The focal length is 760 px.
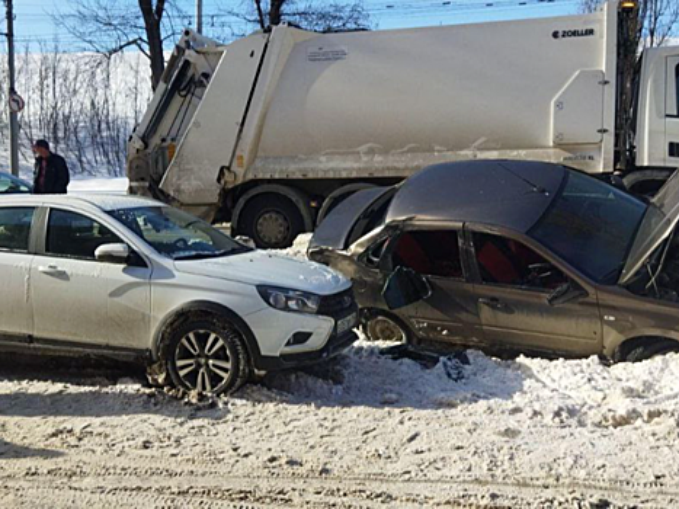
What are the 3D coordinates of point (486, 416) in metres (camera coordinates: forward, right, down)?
(4.86, 0.94, 1.03)

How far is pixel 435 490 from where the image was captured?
3.92 m

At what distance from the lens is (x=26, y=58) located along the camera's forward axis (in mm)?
49383

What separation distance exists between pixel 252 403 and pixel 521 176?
3178mm

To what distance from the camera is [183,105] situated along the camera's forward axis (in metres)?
12.2

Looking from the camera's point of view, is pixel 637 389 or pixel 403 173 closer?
pixel 637 389

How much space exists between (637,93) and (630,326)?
5.97m

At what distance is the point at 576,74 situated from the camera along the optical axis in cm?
1020

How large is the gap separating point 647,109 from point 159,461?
333 inches

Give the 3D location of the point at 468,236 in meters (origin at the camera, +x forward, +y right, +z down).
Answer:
(6.08, 1.03, -0.14)

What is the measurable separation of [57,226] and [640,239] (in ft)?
14.7

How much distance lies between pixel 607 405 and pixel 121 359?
3.36 m

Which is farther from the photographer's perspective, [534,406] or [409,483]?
[534,406]

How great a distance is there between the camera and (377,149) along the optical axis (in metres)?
11.1

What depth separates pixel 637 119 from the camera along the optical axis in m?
10.3

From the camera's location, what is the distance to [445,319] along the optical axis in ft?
20.0

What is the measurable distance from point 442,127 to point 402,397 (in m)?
6.23

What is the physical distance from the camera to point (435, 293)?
6.13m

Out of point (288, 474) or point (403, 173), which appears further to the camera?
point (403, 173)

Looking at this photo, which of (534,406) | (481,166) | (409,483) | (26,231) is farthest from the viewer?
(481,166)

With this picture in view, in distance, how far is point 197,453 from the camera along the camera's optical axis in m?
4.43

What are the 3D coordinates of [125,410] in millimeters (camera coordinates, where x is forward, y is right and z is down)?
(5089, -1425, 1042)

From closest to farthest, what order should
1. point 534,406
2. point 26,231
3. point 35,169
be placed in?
1. point 534,406
2. point 26,231
3. point 35,169
